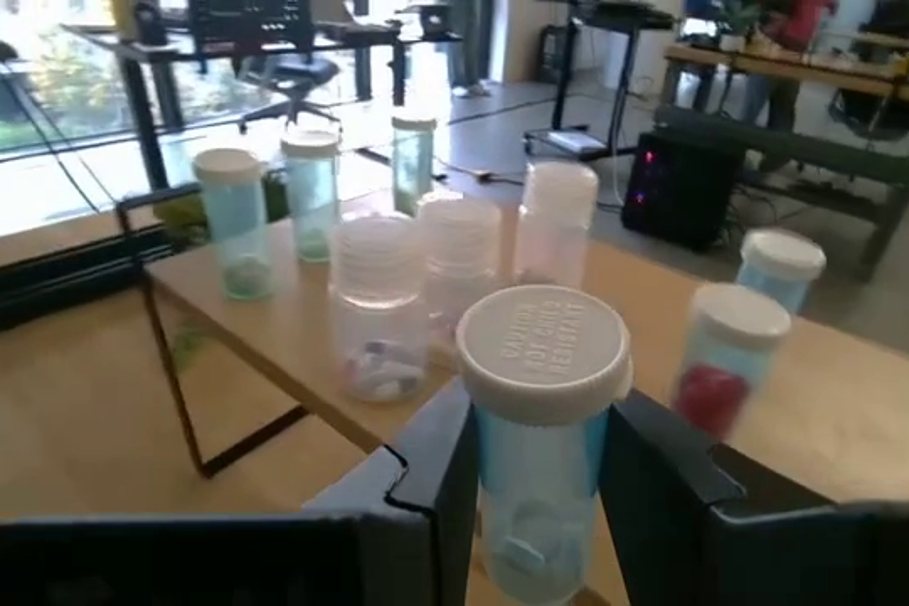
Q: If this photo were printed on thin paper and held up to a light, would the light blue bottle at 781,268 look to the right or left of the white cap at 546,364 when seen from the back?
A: left
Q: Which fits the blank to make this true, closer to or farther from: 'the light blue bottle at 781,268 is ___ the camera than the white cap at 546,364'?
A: farther from
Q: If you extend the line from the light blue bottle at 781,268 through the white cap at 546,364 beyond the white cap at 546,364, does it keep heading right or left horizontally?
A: left
